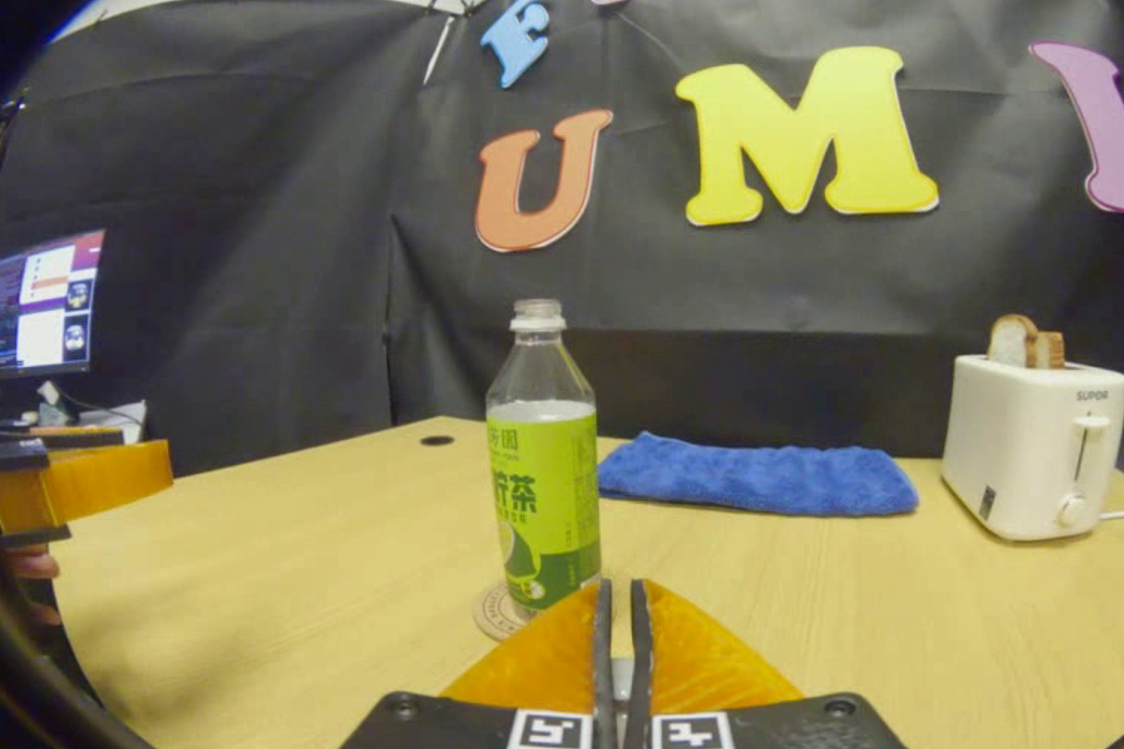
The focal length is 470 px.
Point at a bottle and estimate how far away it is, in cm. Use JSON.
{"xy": [541, 404], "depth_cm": 23.0}
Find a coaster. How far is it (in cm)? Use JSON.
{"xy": [501, 615], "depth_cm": 25.8}
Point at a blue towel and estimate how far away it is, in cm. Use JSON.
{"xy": [760, 479], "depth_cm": 47.7}
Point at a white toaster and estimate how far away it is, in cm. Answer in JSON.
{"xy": [1031, 449], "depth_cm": 27.2}
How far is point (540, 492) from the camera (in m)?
0.228
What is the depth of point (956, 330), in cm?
47.1
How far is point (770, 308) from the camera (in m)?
0.600
